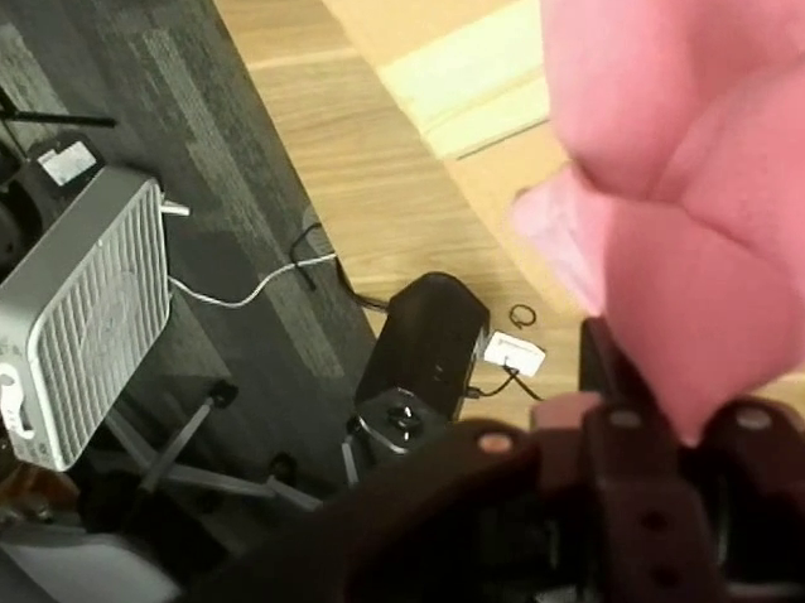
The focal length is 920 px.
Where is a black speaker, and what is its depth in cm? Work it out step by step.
Location: (425, 351)
Endpoints: (374, 349), (468, 384)
Span in pixels = sqrt((468 - 374)^2 + (384 - 349)^2) = 100 px
Actual span: about 10.6 cm
Distance = focal length * actual span / span in pixels = 920 * 10.6 / 100 = 97.5 cm
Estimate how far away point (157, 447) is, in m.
2.750
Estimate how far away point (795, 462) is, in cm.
11.7
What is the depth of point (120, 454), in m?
2.707
